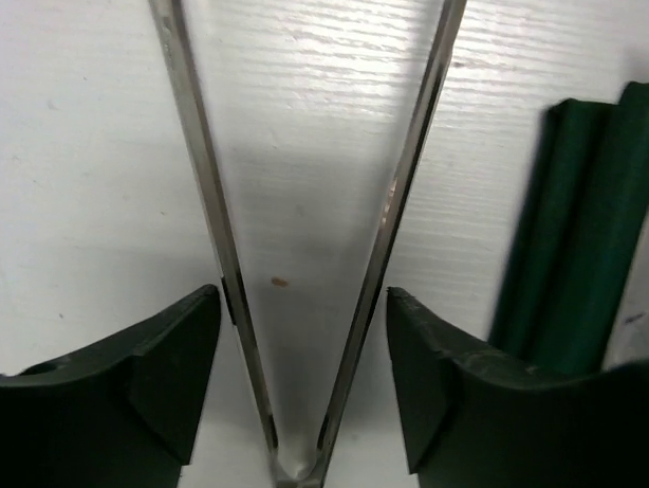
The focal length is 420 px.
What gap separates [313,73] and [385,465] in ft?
0.540

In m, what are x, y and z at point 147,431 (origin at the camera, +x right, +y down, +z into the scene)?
(-0.038, 0.040, 0.087)

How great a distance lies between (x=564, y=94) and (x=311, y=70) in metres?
0.086

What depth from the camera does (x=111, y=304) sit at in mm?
166

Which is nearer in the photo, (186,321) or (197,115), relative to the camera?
(186,321)

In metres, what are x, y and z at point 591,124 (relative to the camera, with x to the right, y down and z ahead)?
(0.083, -0.037, 0.130)

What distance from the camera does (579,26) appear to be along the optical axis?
0.135m

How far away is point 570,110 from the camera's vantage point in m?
0.133

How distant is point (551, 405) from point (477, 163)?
0.116m

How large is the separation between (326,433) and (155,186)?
4.91 inches

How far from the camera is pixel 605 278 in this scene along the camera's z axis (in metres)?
0.140

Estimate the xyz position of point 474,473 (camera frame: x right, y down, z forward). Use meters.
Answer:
(0.025, 0.039, 0.069)

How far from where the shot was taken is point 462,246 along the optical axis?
0.155m

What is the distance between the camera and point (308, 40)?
13.8 cm

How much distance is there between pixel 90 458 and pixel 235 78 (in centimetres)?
11.9

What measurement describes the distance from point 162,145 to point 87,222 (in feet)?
0.143

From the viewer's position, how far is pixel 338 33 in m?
0.137

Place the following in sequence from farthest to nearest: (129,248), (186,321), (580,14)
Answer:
(129,248)
(580,14)
(186,321)

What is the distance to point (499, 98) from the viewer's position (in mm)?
141

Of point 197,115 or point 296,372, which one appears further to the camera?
point 296,372

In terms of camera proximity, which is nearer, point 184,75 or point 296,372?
point 184,75

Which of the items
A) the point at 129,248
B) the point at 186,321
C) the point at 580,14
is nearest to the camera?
the point at 186,321

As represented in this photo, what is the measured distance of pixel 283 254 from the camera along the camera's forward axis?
158mm
